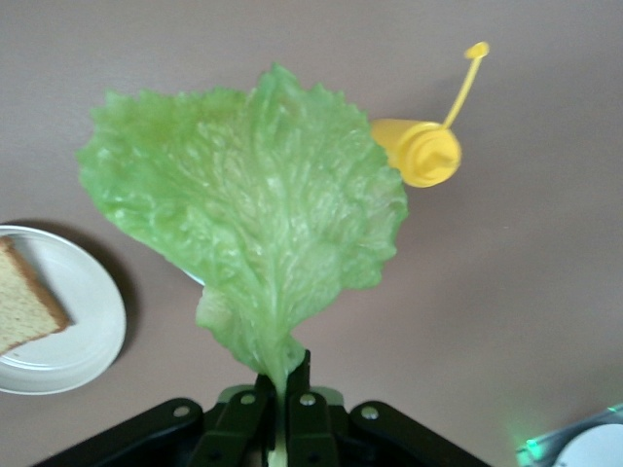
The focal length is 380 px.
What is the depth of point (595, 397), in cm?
56.7
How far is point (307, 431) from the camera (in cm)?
9.8
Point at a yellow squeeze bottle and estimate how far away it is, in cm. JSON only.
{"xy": [422, 150], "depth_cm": 26.3}
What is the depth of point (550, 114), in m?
0.422
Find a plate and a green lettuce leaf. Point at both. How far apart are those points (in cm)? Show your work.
Plate: pixel (59, 362), depth ≈ 43.4 cm
Green lettuce leaf: pixel (265, 190), depth ≈ 12.1 cm
Gap in the image plane ≈ 32.4 cm
Depth gap = 43.4 - 12.1 = 31.3 cm
Distance = sqrt(gap in the image plane^2 + depth gap^2) = sqrt(32.4^2 + 31.3^2) = 45.0 cm
